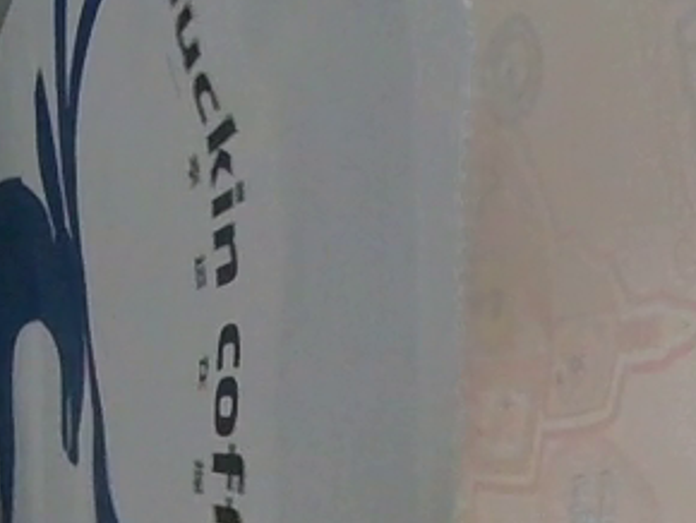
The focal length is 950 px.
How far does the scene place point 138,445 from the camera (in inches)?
7.52

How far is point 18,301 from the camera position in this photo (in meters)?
0.290

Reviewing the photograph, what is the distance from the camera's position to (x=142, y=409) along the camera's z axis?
0.188 metres

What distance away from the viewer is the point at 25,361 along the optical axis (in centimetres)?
28.5
